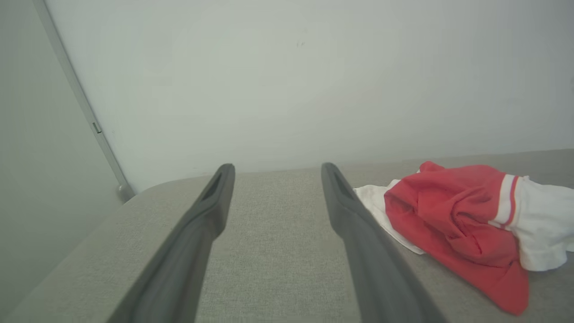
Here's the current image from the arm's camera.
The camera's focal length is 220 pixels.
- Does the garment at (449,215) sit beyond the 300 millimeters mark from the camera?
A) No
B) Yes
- A
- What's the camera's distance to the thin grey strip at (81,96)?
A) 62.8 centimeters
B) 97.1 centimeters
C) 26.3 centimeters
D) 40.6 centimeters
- A
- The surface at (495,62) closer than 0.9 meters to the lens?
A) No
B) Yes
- B
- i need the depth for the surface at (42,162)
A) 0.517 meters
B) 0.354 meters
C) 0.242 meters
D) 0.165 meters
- A
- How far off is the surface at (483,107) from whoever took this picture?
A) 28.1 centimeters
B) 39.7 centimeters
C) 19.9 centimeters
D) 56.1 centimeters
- D
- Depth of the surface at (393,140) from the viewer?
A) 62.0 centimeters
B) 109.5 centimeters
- A
